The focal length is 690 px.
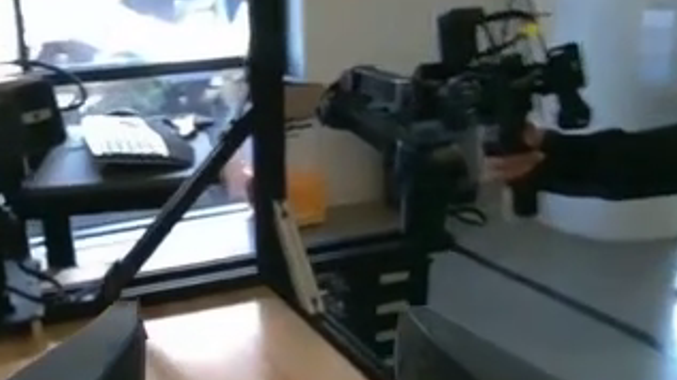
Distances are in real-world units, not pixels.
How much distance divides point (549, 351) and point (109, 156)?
2.360 metres

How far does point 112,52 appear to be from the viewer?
3490 millimetres

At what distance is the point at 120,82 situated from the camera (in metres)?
3.536

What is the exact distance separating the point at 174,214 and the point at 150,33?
2.934m

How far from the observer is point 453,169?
1029 mm

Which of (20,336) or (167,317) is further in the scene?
(167,317)

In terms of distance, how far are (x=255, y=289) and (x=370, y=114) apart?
0.423 m

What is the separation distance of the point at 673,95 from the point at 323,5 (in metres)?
1.858

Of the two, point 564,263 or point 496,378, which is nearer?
point 496,378

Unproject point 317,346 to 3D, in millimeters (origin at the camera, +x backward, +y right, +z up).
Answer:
(-777, -26, -176)

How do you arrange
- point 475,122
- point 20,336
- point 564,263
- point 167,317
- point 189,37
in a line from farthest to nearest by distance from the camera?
1. point 564,263
2. point 189,37
3. point 475,122
4. point 167,317
5. point 20,336

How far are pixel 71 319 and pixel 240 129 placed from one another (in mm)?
320

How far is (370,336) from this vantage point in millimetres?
1023

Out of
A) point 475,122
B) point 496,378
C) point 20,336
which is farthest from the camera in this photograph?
point 475,122

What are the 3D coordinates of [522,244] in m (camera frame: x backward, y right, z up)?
(-4.422, 1.075, -0.334)

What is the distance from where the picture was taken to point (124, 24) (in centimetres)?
350.2

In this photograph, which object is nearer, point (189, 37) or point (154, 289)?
point (154, 289)

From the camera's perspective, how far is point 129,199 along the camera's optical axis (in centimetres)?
121.0

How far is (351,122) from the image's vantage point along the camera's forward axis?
4.166 feet

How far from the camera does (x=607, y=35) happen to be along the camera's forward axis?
4032mm

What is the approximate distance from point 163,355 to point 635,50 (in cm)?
377.1

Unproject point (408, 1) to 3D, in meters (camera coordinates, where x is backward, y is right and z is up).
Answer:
(-4.017, 0.367, 1.047)

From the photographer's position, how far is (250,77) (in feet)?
2.813
